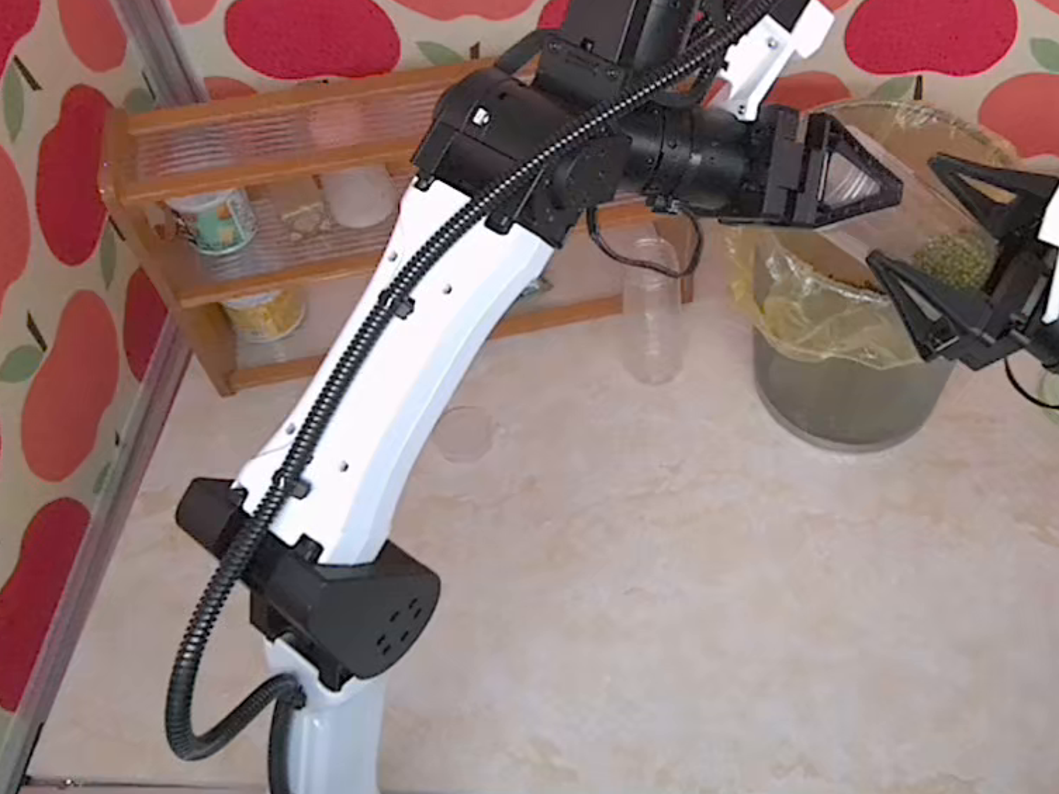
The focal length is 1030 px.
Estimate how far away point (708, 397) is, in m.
1.04
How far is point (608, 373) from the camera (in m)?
1.06
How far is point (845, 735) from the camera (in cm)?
83.2
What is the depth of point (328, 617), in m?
0.46
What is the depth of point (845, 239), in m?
0.64
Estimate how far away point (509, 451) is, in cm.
99.9
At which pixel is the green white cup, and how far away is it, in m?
(224, 222), 0.929 m
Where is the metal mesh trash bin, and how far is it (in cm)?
(824, 402), 100.0 cm
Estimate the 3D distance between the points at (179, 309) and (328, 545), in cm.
54.0
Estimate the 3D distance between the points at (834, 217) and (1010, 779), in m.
0.52
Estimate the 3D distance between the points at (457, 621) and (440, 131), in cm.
55.0
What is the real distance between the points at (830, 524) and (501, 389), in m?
0.35
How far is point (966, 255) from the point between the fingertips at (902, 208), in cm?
5.9
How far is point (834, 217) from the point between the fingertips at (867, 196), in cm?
7.3
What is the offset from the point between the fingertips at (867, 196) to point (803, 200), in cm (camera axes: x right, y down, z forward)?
-5.1, 0.8, -8.0
